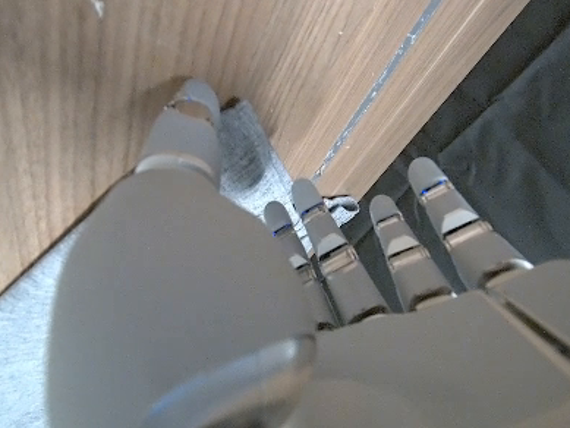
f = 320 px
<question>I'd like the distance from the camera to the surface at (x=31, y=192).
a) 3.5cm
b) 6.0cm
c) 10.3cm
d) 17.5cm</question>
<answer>c)</answer>
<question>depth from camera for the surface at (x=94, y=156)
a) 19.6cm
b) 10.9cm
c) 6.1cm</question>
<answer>b)</answer>
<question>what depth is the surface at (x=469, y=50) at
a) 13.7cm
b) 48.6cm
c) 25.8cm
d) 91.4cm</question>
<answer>c)</answer>
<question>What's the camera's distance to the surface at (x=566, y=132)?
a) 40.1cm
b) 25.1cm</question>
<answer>a)</answer>
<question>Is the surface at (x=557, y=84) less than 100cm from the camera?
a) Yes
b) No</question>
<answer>a)</answer>
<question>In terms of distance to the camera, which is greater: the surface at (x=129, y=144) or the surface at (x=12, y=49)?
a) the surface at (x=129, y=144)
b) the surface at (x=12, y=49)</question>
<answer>a)</answer>
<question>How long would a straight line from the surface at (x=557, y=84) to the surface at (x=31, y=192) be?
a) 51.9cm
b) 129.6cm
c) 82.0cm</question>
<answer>a)</answer>
